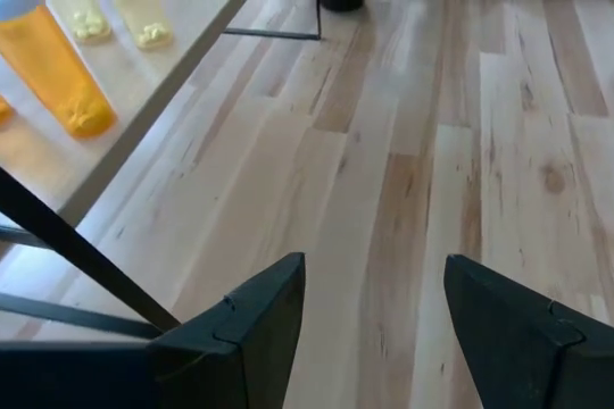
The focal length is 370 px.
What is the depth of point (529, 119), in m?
0.388
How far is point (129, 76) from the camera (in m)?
0.200
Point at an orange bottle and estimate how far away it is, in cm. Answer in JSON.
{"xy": [21, 28], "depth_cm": 14.1}
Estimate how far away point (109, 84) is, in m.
0.196
